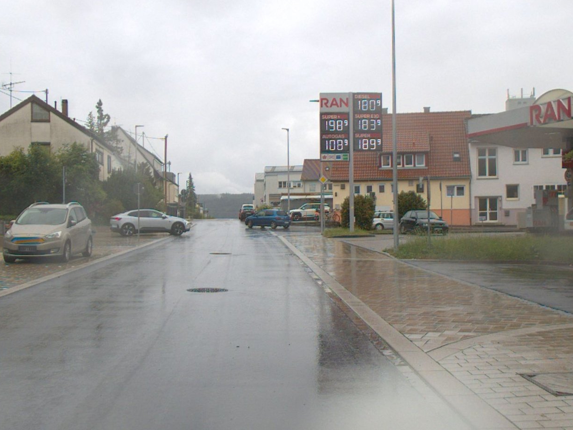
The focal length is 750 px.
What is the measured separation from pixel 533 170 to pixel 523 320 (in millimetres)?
56264

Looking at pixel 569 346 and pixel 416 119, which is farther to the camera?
pixel 416 119

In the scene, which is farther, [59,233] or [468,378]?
[59,233]

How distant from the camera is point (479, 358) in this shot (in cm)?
773

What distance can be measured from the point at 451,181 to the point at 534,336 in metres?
56.9

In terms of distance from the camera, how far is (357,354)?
323 inches

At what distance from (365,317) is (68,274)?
9255 millimetres

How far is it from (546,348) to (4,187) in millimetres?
50839

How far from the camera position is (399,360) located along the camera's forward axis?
25.6ft

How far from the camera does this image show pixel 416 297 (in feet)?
42.8

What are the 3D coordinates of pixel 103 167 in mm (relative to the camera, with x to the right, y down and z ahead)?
(-16005, -3899, 65135)

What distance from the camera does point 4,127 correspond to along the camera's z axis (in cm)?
5741

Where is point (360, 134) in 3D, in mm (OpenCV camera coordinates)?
(4032, -4221, 41357)

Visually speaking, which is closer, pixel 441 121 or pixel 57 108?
pixel 57 108

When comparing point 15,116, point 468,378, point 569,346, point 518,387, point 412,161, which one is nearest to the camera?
point 518,387

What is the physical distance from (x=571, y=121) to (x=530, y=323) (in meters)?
26.3

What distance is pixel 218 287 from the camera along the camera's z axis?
15042 mm

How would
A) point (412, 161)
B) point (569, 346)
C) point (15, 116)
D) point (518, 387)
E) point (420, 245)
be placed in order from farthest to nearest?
point (412, 161), point (15, 116), point (420, 245), point (569, 346), point (518, 387)

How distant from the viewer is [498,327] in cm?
965

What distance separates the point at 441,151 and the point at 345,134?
2652 cm

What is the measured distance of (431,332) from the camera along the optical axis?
9.42m

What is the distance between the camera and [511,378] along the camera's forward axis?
696cm

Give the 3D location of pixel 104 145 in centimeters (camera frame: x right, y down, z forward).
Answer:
(-1580, -574, 6477)
